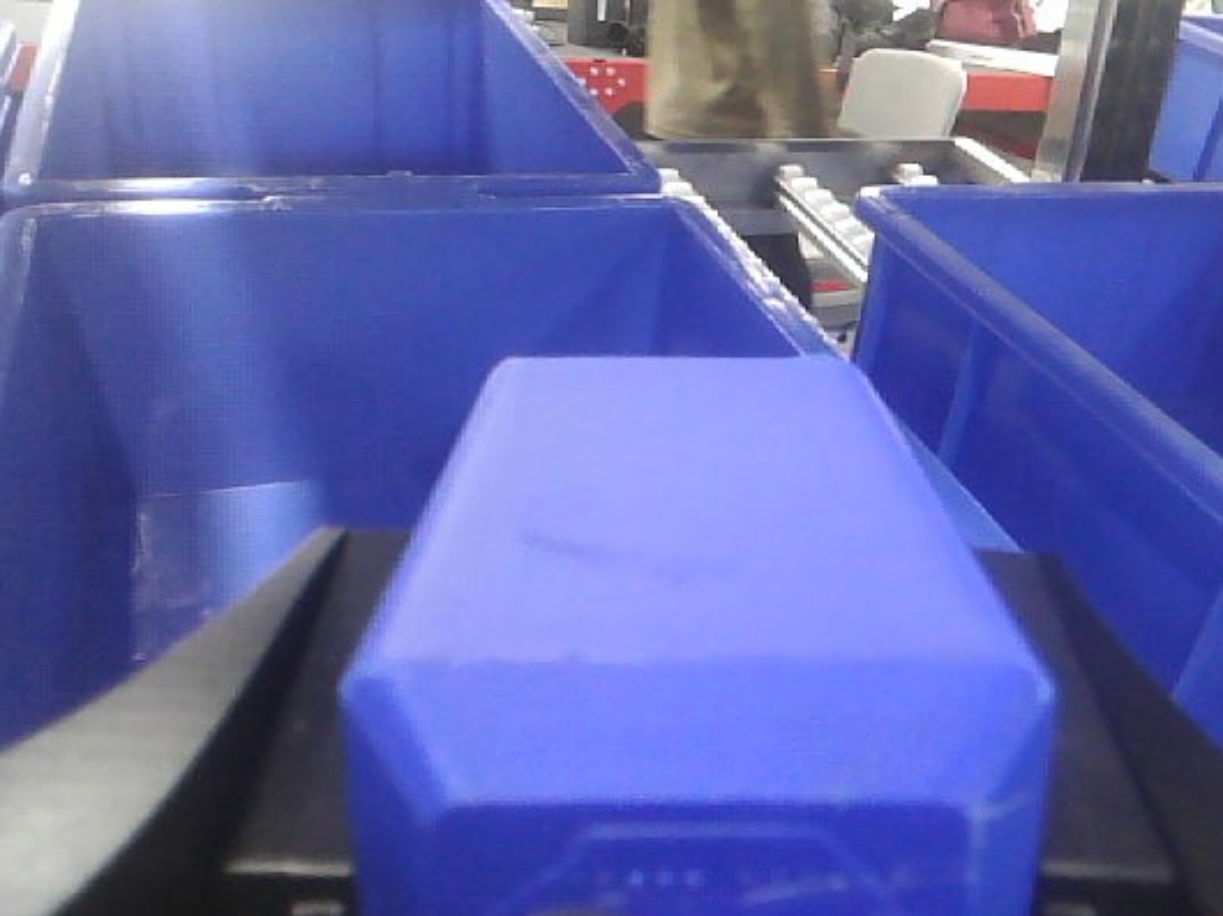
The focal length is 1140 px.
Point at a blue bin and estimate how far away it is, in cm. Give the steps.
Pixel: (642, 718)
Edge pixels: (354, 667), (1037, 667)
Apparent span = 1037 - 354 = 683 px
Real span ~ 4.3 cm
Depth = focal length * real span / apparent span = 1140 * 4.3 / 683 = 7.2 cm
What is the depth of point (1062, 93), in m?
0.862
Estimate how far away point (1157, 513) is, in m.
0.502
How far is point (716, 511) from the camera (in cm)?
9.0
